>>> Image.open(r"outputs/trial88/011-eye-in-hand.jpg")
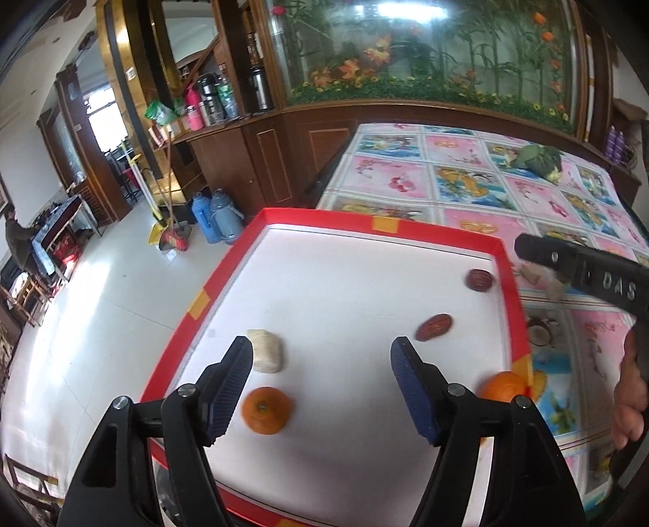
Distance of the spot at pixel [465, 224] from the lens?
About 26.6cm
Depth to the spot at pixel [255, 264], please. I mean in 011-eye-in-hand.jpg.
About 24.5cm
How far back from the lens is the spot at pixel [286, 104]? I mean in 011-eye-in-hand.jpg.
About 116.0cm
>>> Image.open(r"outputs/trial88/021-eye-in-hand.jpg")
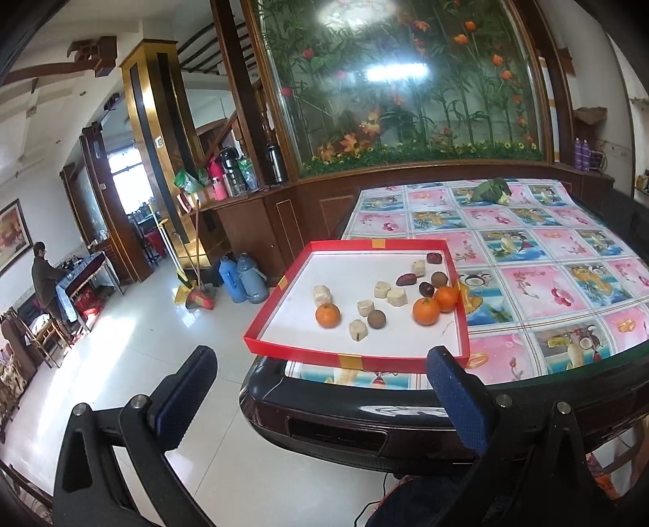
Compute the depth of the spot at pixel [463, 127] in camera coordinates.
About 116.7cm
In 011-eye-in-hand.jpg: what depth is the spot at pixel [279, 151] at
About 132.0cm
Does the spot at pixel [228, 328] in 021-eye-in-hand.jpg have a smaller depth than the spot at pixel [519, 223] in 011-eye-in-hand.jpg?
No
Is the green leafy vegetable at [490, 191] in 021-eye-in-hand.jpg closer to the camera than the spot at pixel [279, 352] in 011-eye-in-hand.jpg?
No
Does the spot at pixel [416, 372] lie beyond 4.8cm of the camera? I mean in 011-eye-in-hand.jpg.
Yes
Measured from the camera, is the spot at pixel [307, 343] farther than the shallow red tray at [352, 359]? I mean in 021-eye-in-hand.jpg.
Yes
